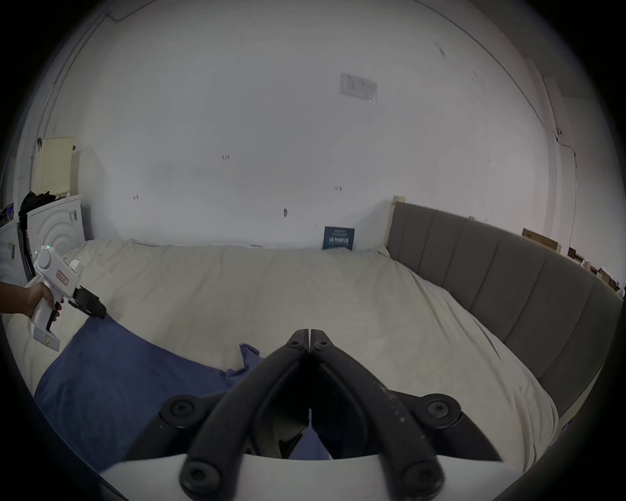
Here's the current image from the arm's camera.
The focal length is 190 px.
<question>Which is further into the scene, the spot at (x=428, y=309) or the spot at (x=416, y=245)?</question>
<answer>The spot at (x=416, y=245).</answer>
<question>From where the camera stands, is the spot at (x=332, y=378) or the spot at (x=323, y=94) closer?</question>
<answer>The spot at (x=332, y=378).</answer>
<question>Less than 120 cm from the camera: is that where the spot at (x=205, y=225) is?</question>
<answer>Yes.</answer>
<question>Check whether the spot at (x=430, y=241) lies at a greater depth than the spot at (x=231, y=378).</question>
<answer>Yes.</answer>
